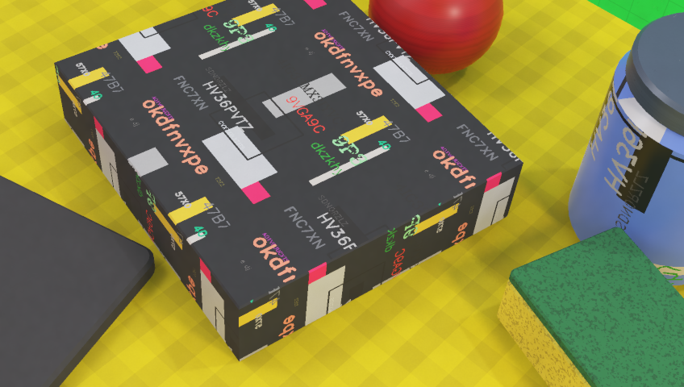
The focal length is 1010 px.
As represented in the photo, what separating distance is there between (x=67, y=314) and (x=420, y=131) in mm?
195

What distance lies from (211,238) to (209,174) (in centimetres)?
3.9

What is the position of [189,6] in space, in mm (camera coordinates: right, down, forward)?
(-96, -118, 639)

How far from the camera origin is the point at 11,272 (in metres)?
0.48

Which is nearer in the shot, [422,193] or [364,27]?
[422,193]

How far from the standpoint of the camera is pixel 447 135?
20.39 inches

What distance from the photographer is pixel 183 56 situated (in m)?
0.54

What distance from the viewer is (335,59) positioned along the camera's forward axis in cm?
55.0

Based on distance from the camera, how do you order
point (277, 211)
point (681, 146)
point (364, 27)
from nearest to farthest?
point (681, 146), point (277, 211), point (364, 27)

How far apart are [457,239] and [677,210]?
11.1cm

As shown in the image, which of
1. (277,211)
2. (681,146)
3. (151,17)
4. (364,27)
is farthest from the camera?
(151,17)

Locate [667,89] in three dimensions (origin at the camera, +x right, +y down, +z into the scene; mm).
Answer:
(143, -46, 445)

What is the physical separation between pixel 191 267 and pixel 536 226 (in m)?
0.19

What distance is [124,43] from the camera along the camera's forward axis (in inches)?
21.51

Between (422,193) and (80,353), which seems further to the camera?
(422,193)

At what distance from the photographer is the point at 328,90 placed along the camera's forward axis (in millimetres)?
533

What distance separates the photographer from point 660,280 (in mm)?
474

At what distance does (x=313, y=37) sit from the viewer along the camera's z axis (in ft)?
1.84

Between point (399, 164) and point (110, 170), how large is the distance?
15.0 cm

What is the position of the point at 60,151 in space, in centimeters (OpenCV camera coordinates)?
(-15.2, -2.3, 55.0)

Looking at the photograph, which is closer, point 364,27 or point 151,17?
point 364,27

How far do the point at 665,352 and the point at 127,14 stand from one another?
14.83 inches

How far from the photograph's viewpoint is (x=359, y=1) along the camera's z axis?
0.66m
